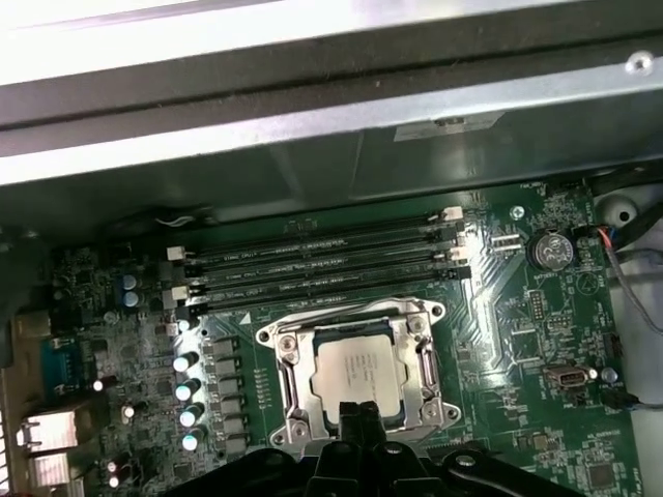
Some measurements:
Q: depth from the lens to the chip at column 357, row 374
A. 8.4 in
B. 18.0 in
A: A. 8.4 in
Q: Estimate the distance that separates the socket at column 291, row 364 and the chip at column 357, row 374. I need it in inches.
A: 1.4 in
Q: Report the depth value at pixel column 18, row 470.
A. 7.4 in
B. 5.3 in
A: A. 7.4 in
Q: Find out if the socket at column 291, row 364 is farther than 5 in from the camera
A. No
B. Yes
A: B. Yes
